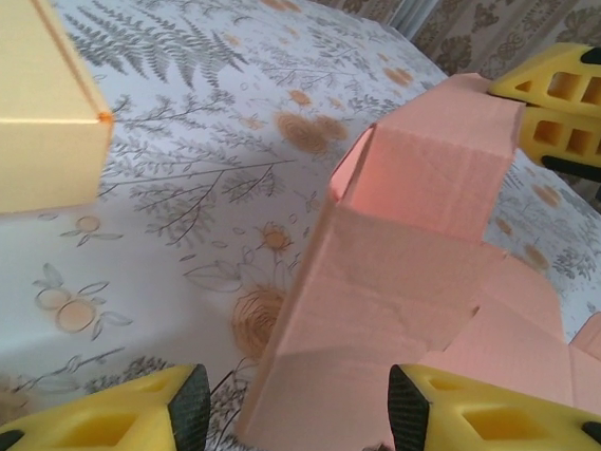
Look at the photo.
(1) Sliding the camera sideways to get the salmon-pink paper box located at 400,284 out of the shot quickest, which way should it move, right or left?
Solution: left
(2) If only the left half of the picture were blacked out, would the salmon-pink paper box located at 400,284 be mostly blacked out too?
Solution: no
